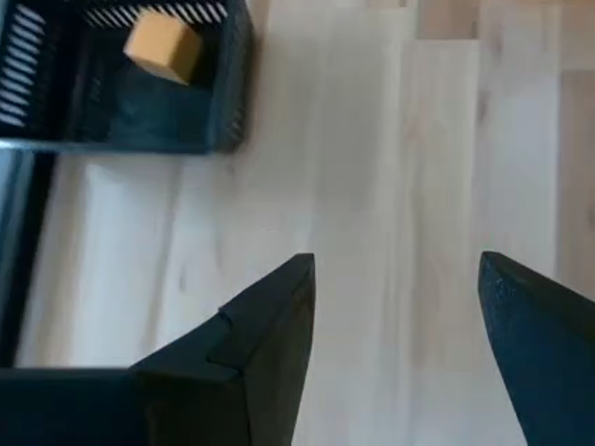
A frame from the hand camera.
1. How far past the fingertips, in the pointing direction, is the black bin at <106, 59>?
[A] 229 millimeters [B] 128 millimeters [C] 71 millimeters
A
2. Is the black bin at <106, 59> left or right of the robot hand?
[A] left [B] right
A
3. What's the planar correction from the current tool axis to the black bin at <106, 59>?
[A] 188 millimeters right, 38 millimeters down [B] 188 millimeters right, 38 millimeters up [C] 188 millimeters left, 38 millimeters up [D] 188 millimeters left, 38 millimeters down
C
